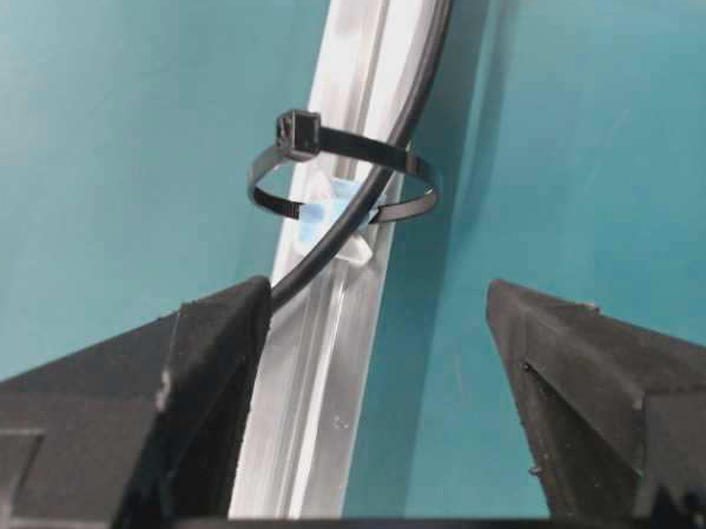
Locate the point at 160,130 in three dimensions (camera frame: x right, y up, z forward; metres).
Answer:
(-0.057, 0.040, 0.229)

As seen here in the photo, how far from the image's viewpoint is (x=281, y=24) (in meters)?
0.241

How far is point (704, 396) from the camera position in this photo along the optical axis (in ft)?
0.295

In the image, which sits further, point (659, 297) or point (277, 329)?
point (659, 297)

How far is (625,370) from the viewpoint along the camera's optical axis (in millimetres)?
99

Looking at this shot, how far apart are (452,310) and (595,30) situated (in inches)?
4.25

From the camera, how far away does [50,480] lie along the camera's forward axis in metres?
0.077

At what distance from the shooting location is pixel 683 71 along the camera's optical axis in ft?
0.841

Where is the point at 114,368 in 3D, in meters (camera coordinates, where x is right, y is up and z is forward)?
(-0.030, -0.013, 0.096)

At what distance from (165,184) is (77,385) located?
14.2 cm

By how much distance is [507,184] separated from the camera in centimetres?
24.0

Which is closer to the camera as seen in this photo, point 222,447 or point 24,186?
point 222,447

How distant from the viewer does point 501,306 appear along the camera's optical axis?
0.145 meters

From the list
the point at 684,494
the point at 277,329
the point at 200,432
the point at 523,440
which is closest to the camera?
the point at 684,494

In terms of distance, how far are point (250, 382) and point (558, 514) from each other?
0.057 m

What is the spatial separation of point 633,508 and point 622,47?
183 mm

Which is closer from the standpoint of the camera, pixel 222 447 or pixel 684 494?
pixel 684 494

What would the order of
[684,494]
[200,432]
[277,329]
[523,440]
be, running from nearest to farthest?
1. [684,494]
2. [200,432]
3. [277,329]
4. [523,440]

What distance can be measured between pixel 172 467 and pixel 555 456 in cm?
6.3

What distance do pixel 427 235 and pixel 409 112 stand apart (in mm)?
39

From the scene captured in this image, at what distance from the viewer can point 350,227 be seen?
19.1 cm

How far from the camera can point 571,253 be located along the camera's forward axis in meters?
0.238

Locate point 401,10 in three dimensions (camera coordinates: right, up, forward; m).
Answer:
(0.014, 0.076, 0.229)
